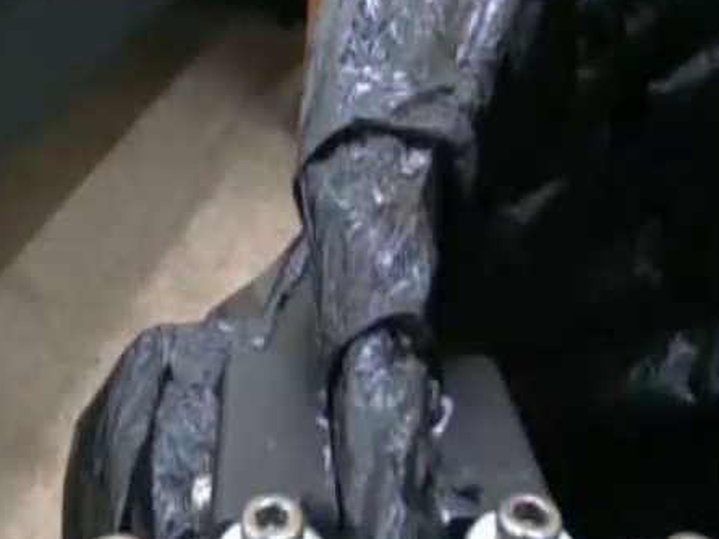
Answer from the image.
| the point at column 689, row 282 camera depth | 0.187 m. |
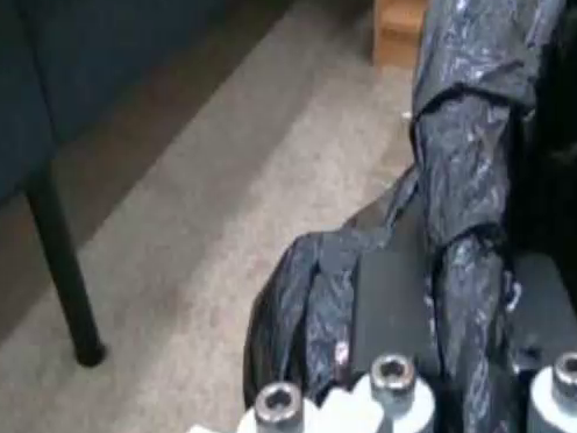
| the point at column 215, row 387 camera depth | 0.599 m. |
